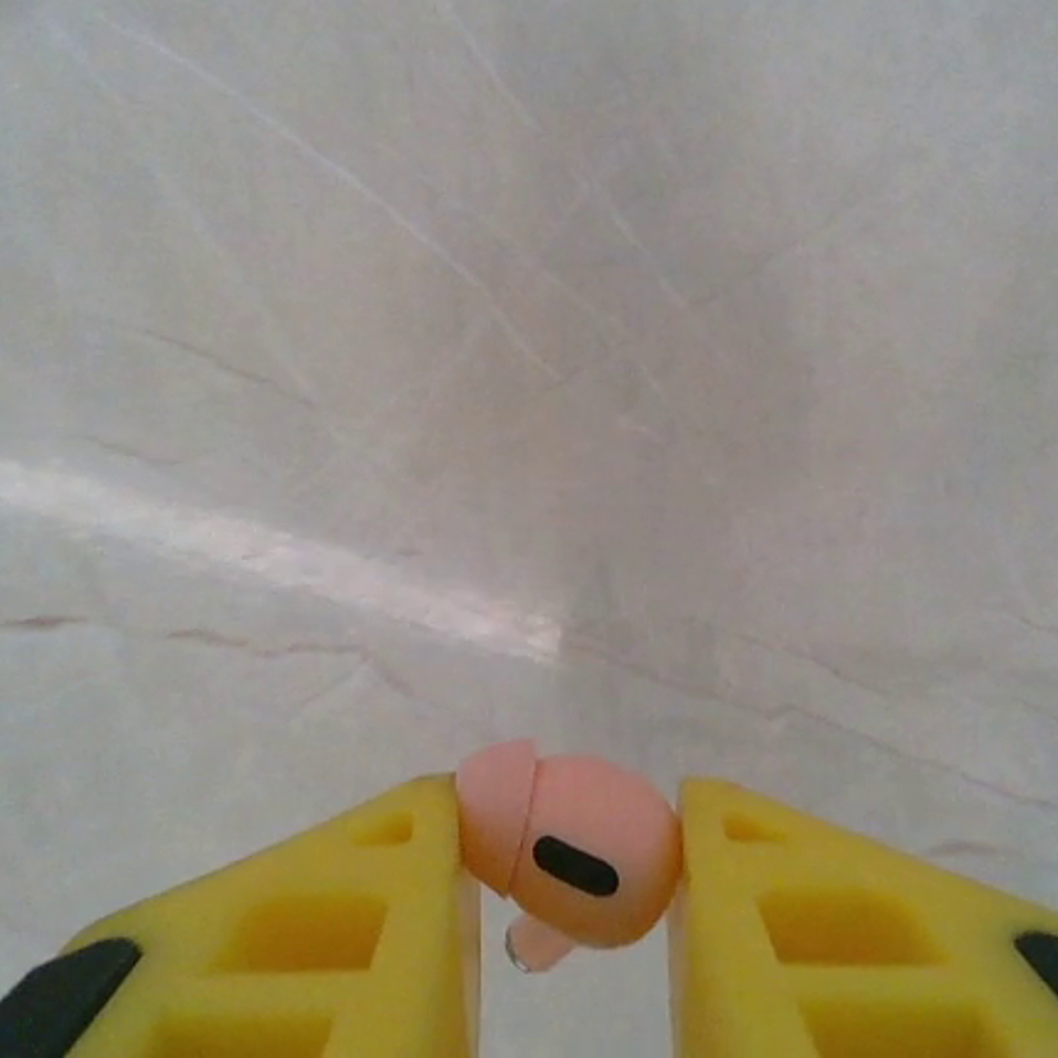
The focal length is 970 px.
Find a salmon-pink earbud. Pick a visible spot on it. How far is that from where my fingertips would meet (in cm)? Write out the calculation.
Where the fingertips would meet: at (571, 835), depth ≈ 9.3 cm
Salmon-pink earbud: at (568, 847), depth ≈ 8.2 cm
Forward = object depth - fingertip depth = 8.2 - 9.3 = -1.1 cm
Right of the fingertips ≈ 0.0 cm
Down from the fingertips ≈ -0.3 cm
Total distance = sqrt(forward^2 + right^2 + down^2) = sqrt((-1.1)^2 + 0.0^2 + (-0.3)^2) = 1.1 cm
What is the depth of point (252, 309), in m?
0.120
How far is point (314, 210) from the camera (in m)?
0.115
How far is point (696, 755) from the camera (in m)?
0.141
